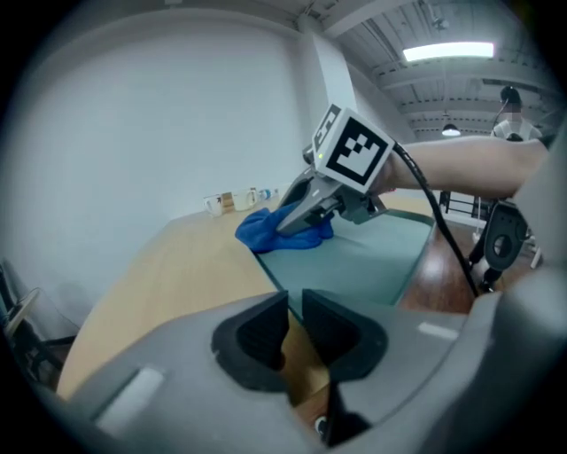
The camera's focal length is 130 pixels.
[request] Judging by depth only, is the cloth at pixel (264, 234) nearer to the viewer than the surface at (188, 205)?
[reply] Yes.
